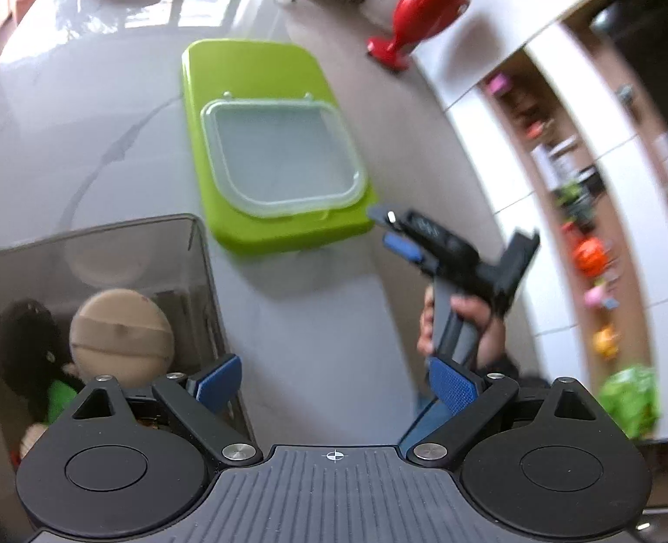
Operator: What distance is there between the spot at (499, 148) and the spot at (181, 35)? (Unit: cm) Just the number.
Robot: 127
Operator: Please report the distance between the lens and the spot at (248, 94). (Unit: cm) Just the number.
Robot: 42
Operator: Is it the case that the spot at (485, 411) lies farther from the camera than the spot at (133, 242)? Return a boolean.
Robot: false
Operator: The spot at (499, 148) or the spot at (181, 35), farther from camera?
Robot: spot at (499, 148)
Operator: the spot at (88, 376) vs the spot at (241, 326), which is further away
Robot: spot at (241, 326)
